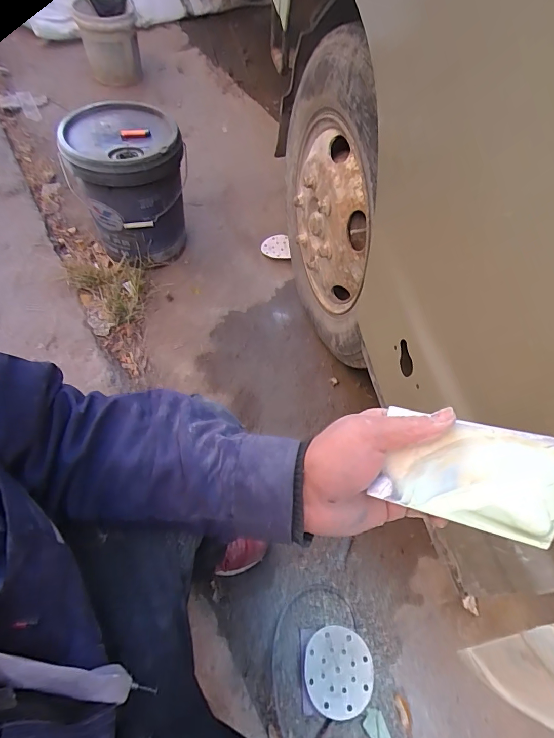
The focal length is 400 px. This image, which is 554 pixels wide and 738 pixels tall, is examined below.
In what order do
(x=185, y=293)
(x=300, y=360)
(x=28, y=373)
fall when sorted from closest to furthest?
(x=28, y=373)
(x=300, y=360)
(x=185, y=293)

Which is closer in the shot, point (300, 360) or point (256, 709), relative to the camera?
point (256, 709)

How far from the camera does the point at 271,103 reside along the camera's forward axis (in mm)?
1956

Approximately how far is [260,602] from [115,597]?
0.518 metres

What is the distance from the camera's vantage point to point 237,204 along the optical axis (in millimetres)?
1509

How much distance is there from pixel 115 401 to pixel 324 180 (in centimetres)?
71.4

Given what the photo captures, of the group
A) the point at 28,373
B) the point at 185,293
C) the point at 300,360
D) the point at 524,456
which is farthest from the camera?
the point at 185,293

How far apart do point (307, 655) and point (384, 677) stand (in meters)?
0.155

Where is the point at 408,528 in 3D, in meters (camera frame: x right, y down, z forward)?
(0.289, 0.349, 0.877)

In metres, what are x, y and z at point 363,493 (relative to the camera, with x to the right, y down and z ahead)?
(0.067, 0.096, 0.307)

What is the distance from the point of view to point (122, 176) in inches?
41.60

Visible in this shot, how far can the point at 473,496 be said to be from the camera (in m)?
0.272

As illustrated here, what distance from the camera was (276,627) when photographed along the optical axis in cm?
81.4

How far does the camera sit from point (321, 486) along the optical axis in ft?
0.968

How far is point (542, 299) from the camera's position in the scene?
2.573ft

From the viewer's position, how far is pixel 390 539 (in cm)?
90.2

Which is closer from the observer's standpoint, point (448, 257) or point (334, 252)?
point (448, 257)

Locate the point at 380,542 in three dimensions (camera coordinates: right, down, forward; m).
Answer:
(0.235, 0.395, 0.910)

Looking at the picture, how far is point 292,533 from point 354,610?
66.6 centimetres

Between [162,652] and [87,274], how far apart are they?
1111 mm

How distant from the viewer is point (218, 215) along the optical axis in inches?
59.00

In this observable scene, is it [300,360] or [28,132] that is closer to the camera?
[300,360]

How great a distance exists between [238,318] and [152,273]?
0.334 metres
